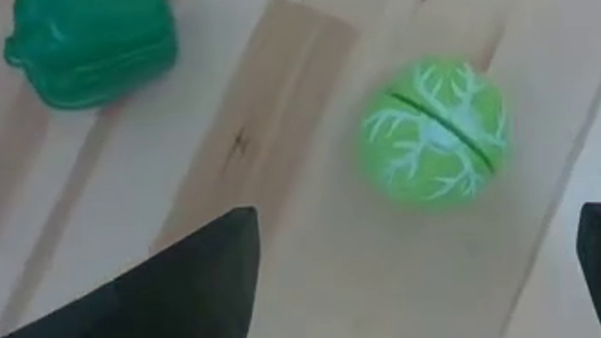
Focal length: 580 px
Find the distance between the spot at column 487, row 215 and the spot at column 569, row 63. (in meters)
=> Approximately 0.065 meters.
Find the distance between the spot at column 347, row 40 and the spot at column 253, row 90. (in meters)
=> Approximately 0.041 meters.
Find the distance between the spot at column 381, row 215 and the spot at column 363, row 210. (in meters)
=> Approximately 0.007 meters.
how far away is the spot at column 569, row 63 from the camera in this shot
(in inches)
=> Approximately 8.1 inches.
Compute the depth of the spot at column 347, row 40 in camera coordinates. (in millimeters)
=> Approximately 221 millimeters.
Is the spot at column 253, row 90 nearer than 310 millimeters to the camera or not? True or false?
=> True.
